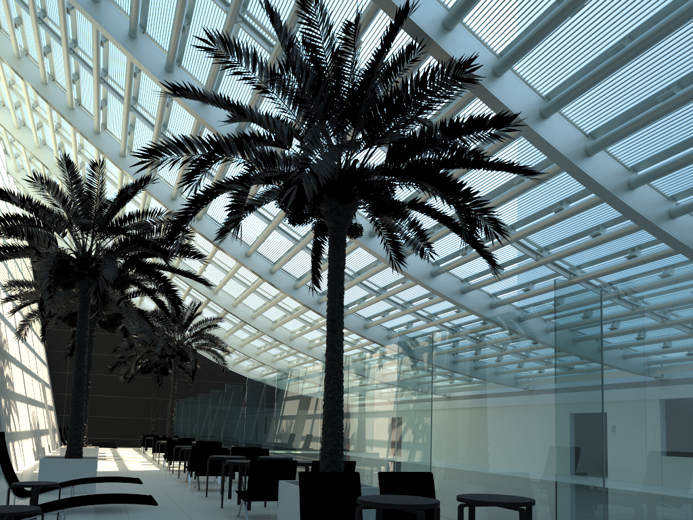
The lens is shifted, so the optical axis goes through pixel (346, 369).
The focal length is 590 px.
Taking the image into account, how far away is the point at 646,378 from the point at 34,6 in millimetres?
16399

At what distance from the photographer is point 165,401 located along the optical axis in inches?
1420

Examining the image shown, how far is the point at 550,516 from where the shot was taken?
5.54 m

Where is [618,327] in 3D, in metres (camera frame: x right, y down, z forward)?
(2.28, -0.36, 4.96)

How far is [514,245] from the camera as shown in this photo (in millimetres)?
12392

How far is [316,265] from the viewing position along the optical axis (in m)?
9.69

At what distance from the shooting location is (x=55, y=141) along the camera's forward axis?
21.1 m

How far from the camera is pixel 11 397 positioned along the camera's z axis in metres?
16.9

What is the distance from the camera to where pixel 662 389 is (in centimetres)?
452

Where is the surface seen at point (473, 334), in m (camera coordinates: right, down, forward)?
(1.49, -0.41, 6.91)

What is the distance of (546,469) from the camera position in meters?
5.63

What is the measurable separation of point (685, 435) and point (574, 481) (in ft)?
3.05

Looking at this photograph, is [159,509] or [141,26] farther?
[141,26]

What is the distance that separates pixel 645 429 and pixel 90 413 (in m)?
34.5

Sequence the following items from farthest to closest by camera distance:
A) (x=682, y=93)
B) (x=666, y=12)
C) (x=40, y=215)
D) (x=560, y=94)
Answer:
1. (x=40, y=215)
2. (x=560, y=94)
3. (x=682, y=93)
4. (x=666, y=12)

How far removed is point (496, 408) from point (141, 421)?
106 feet

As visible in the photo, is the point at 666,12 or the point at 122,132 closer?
the point at 666,12

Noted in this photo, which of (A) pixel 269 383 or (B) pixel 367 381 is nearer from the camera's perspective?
(B) pixel 367 381

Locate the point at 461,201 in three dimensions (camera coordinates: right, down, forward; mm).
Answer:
(1376, -2007, 7036)

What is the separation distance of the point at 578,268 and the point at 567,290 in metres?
8.74

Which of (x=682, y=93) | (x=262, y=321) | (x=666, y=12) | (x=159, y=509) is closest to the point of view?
(x=666, y=12)

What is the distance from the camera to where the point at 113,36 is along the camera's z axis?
12458 mm

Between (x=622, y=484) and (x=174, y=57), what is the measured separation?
12123 millimetres
